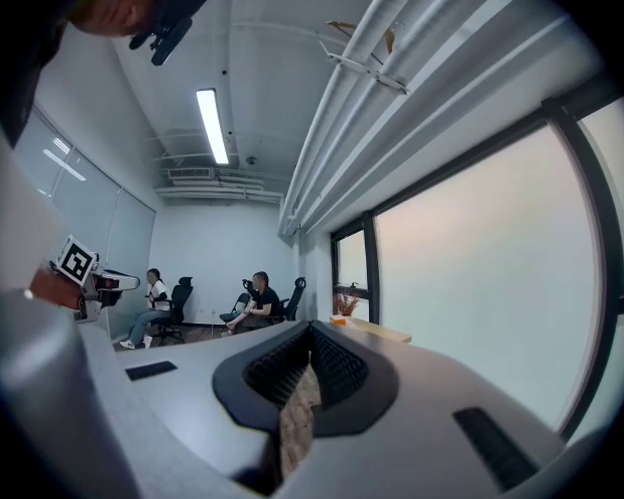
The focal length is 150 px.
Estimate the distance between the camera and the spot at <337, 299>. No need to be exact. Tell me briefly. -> That's 1.2 metres.
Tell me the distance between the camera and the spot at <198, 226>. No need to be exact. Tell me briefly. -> That's 2.8 metres.
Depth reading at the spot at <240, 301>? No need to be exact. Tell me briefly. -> The depth is 2.6 metres.
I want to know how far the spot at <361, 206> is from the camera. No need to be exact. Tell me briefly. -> It's about 1.4 metres away.
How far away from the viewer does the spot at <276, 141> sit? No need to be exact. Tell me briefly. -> Roughly 2.2 metres.
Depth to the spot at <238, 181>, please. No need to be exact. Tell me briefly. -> Estimated at 2.8 metres.
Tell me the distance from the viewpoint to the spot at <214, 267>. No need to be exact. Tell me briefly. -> 2.8 metres or so.
